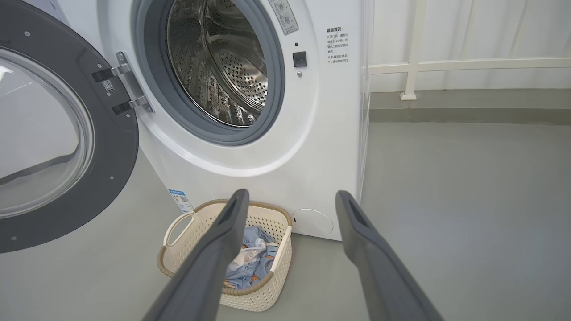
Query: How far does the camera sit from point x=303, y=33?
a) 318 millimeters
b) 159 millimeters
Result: a
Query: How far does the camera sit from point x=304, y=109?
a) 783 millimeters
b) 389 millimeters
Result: b
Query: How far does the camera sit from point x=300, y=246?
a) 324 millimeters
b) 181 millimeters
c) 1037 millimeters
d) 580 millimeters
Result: d
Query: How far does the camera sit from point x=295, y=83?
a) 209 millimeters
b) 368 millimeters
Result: b
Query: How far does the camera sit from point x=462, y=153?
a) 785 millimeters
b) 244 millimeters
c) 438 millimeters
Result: a
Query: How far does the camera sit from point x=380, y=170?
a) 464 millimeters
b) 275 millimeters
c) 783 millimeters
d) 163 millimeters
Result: c
